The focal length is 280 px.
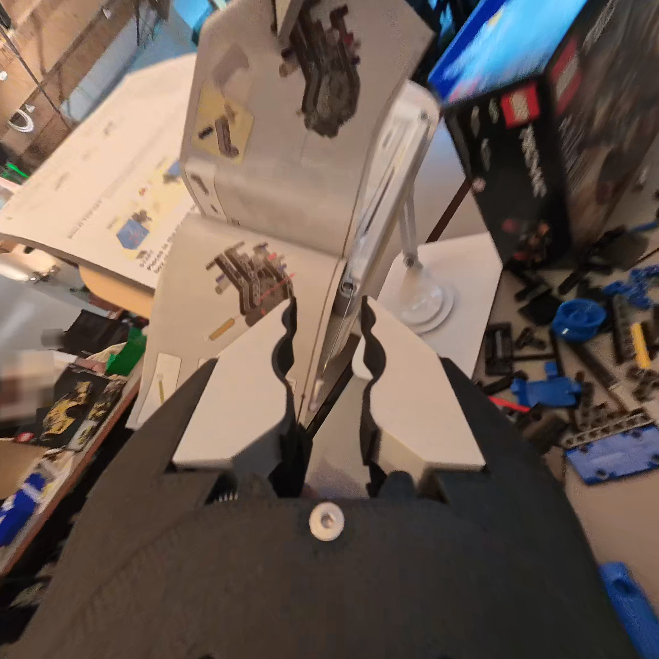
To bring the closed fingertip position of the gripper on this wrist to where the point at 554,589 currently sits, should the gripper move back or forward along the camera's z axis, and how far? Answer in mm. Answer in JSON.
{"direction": "back", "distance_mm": 110}

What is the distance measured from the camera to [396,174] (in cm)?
23.4

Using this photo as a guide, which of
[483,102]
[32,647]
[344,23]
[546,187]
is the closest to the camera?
[32,647]

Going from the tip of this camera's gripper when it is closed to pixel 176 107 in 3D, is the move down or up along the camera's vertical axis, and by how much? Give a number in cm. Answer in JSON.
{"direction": "up", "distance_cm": 21.3}

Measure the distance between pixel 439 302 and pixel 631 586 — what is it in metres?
0.266

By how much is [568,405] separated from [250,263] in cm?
27.6

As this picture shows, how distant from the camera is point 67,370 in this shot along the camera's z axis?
1319mm

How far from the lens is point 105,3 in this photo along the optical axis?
13.743 ft

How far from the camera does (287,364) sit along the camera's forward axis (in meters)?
0.106

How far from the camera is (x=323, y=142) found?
0.177 m

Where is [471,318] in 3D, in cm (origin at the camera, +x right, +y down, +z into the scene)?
(16.4, -1.3, 32.0)

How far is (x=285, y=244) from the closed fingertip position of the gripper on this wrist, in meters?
0.083

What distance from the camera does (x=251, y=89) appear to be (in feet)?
0.551

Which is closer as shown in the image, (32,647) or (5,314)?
(32,647)

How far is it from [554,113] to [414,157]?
3.76 inches

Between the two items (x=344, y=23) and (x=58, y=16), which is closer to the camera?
(x=344, y=23)

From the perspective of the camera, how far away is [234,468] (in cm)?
6.3

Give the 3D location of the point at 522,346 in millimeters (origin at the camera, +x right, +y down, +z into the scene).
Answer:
(188, 17, 269)

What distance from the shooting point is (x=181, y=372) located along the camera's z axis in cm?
20.8

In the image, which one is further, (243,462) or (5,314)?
(5,314)

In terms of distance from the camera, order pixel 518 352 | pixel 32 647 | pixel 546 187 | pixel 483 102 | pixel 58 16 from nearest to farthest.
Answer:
pixel 32 647, pixel 483 102, pixel 546 187, pixel 518 352, pixel 58 16

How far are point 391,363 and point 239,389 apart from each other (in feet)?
0.158

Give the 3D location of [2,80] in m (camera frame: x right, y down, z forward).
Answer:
(-4.439, -3.376, 3.754)

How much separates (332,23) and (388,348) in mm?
185

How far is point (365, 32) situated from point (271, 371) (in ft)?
0.636

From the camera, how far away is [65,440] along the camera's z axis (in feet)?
4.427

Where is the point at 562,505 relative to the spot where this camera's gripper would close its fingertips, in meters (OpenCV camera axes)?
(0.046, 0.051, -0.097)
